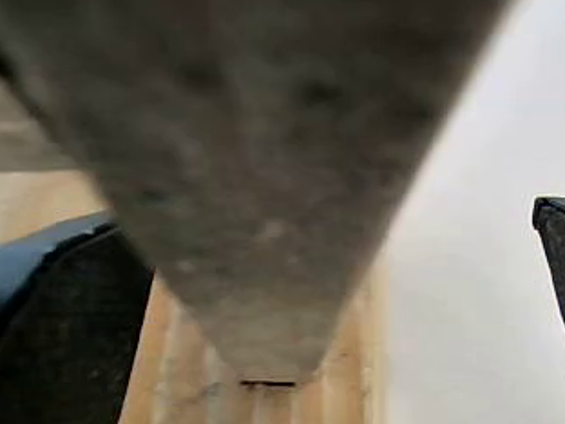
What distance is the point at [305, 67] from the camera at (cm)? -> The point at [305, 67] sits about 4.3 centimeters away.
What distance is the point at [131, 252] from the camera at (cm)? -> The point at [131, 252] sits about 8.5 centimeters away.
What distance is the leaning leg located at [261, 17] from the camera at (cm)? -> The leaning leg located at [261, 17] sits about 3.9 centimeters away.
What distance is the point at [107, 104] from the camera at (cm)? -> The point at [107, 104] sits about 4.9 centimeters away.
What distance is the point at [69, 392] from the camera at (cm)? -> The point at [69, 392] sits about 7.3 centimeters away.
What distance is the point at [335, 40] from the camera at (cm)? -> The point at [335, 40] sits about 4.1 centimeters away.
